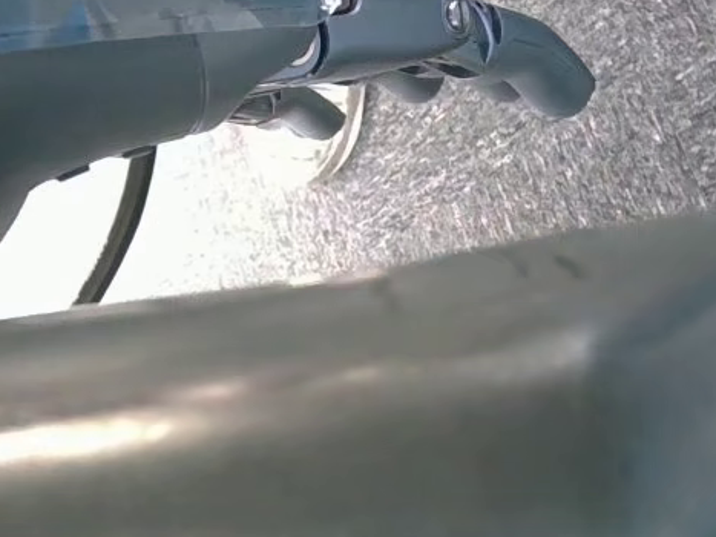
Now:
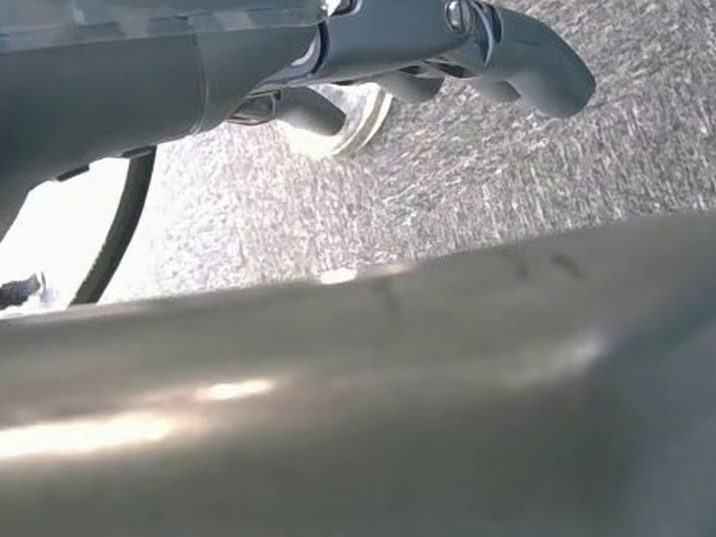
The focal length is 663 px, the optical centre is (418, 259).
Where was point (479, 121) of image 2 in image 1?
[445, 142]
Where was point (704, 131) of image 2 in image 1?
[657, 138]
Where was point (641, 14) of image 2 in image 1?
[591, 31]
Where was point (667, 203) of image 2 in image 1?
[628, 209]
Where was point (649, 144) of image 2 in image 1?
[607, 154]
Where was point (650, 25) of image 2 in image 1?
[600, 41]
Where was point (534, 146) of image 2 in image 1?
[499, 162]
